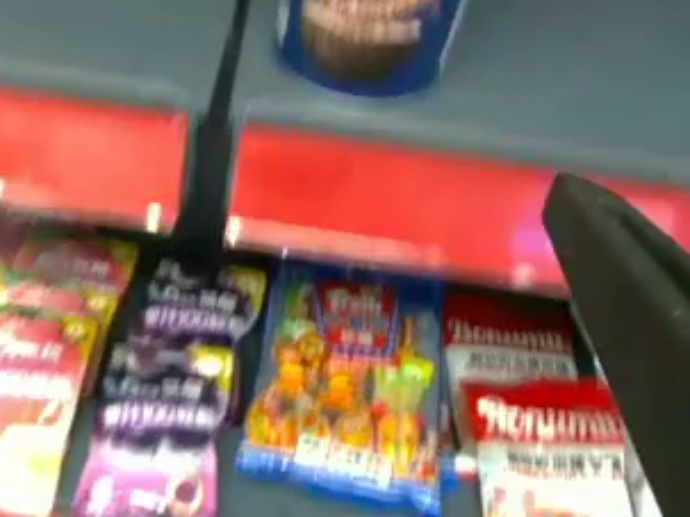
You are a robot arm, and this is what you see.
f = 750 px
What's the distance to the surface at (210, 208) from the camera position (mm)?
271 millimeters
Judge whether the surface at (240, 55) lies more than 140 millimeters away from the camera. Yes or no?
Yes
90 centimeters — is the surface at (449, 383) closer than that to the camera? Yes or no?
Yes
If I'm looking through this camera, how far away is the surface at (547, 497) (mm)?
623 millimeters
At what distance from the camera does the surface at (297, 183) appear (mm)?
264 millimeters
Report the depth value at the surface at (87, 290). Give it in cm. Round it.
64 centimeters
